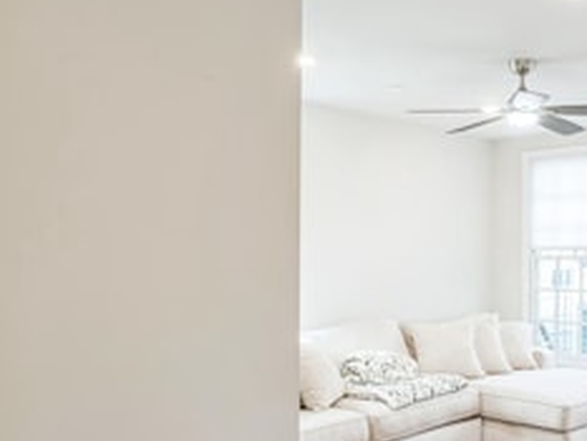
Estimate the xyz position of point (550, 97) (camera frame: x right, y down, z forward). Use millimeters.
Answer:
(1739, -838, 4803)

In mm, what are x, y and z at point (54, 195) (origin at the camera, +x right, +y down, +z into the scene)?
(-466, -46, 1671)

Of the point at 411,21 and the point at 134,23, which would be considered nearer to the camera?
the point at 134,23

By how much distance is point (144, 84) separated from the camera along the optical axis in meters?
1.80

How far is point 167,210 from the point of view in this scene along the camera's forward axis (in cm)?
181

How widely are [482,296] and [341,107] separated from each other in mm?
2295

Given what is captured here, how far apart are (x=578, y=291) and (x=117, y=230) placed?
5.13m

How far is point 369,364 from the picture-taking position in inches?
190

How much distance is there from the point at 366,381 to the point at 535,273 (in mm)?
2409

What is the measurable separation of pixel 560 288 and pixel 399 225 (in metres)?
1.57

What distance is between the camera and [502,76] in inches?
174

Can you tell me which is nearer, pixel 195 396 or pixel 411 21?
pixel 195 396

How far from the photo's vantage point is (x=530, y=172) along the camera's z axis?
6.38 m

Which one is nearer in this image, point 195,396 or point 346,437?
point 195,396

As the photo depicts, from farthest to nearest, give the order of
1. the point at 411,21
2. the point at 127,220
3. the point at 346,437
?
the point at 346,437 → the point at 411,21 → the point at 127,220

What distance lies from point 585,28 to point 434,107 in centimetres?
213

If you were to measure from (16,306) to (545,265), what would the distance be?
542 cm

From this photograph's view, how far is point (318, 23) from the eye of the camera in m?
3.62

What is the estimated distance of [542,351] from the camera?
5.69 m

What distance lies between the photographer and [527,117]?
13.9ft

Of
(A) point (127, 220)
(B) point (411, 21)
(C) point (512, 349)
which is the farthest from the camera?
(C) point (512, 349)

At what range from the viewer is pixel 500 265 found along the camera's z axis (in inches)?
260

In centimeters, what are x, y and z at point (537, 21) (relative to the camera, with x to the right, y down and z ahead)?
(115, -93, 336)
